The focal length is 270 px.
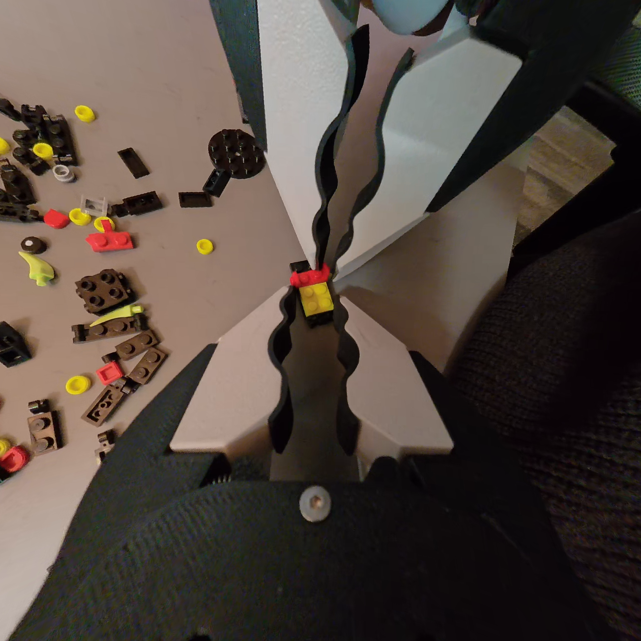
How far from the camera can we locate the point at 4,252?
123 mm

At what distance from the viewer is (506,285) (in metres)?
0.183

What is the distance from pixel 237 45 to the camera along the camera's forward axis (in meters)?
0.072

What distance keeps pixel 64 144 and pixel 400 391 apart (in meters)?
0.196

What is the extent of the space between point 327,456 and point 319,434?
11 millimetres

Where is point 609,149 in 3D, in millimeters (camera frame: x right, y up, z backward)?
(1683, 998, -1568)

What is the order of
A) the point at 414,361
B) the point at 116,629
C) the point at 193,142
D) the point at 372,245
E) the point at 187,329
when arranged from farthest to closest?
the point at 193,142 > the point at 187,329 > the point at 372,245 > the point at 414,361 > the point at 116,629

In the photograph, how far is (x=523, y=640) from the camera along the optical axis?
0.037m

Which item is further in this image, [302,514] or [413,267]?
[413,267]

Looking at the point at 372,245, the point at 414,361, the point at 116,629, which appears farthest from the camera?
the point at 372,245

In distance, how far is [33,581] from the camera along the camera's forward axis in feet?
0.334

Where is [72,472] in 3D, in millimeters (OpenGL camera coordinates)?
(-103, -63, -112)

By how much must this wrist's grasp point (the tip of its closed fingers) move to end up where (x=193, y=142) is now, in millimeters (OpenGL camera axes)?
(-75, 90, -6)

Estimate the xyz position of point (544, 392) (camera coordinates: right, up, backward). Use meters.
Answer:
(0.110, -0.035, -0.132)

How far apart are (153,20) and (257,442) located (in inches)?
10.14

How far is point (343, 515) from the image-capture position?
4.9 centimetres

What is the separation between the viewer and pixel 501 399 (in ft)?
0.450

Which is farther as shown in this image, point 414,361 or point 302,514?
point 414,361

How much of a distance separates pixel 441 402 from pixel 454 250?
0.492 feet

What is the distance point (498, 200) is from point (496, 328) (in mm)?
119

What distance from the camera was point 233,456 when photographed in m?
0.063

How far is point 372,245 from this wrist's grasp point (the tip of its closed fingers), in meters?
0.050

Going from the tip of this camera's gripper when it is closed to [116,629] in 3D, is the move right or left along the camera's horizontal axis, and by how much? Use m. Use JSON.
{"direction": "left", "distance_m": 0.028}

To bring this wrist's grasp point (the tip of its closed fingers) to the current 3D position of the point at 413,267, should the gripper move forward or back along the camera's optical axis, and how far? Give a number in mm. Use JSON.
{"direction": "forward", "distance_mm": 26}

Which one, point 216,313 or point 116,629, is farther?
point 216,313

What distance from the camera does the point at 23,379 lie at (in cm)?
11.5

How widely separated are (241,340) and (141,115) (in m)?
0.155
